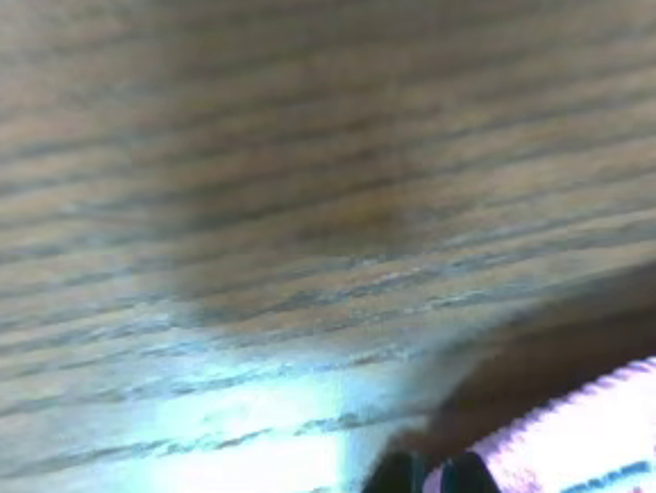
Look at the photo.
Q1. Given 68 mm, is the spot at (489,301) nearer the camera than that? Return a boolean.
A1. false

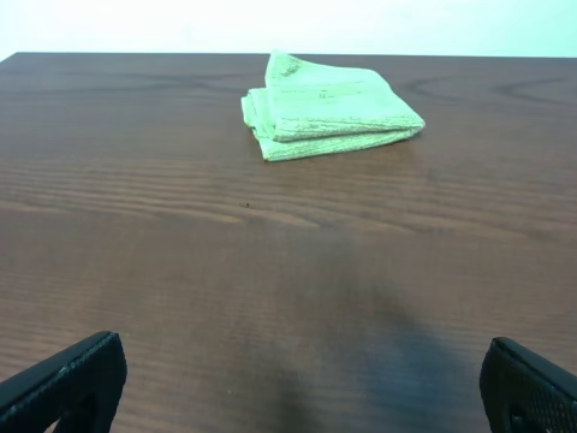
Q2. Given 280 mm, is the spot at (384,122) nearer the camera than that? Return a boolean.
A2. false

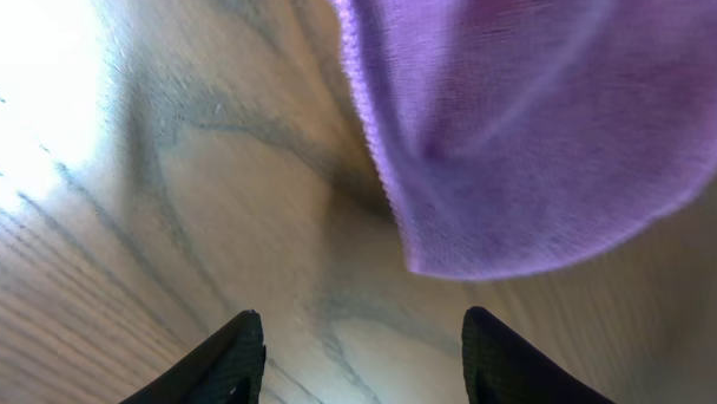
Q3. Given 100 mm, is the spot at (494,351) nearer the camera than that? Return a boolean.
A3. true

